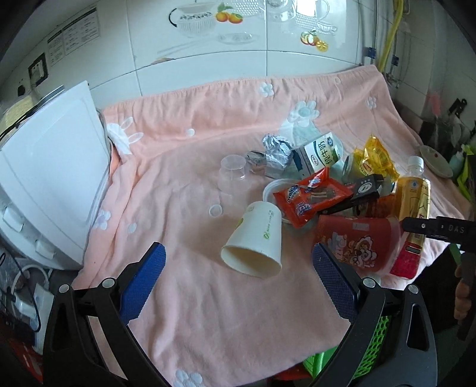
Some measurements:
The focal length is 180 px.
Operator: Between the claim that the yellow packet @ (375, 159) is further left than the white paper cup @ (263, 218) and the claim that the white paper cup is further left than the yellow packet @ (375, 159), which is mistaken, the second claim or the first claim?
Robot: the first claim
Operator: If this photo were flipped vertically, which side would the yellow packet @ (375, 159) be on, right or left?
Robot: right
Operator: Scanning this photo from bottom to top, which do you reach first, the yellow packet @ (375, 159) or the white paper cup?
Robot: the white paper cup
